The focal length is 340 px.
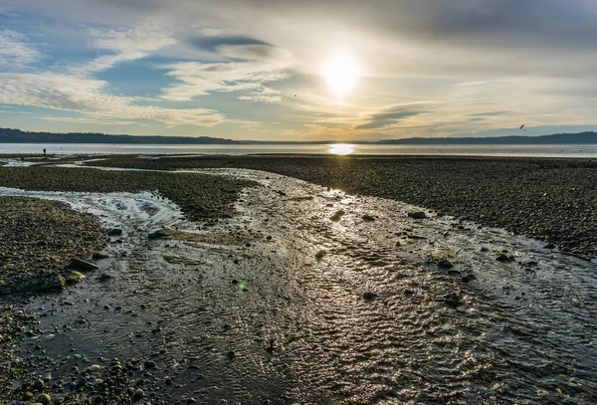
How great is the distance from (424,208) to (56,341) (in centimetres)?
2310

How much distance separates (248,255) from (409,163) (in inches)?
2248

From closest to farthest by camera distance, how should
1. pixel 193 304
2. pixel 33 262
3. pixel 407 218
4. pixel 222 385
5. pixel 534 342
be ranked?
1. pixel 222 385
2. pixel 534 342
3. pixel 193 304
4. pixel 33 262
5. pixel 407 218

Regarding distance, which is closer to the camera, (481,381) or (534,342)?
(481,381)

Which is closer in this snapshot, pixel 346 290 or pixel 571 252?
pixel 346 290

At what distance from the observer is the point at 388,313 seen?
10312 mm

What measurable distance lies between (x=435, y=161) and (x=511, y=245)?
57.2m

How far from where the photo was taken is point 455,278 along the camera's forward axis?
12.9m

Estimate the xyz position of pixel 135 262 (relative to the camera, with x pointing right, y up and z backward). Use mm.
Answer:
(-6965, -2556, -14633)

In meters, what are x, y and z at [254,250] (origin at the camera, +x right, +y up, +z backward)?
(-2.13, -2.30, -16.44)

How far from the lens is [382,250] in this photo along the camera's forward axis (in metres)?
16.2

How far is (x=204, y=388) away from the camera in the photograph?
7.04 metres

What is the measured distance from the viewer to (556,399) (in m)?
6.74

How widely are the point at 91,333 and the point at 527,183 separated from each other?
39.0m

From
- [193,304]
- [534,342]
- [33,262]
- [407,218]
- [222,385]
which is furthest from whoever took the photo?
[407,218]

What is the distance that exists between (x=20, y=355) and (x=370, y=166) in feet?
191

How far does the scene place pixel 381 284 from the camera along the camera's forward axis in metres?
12.4

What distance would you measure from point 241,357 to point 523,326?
301 inches

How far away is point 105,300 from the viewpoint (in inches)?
433

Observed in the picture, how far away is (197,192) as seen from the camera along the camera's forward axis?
32.0 metres

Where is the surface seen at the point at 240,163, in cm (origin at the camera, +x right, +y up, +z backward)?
(-1264, 843, -7425)

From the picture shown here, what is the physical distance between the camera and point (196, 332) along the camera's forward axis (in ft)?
30.0

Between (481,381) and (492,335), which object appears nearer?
(481,381)
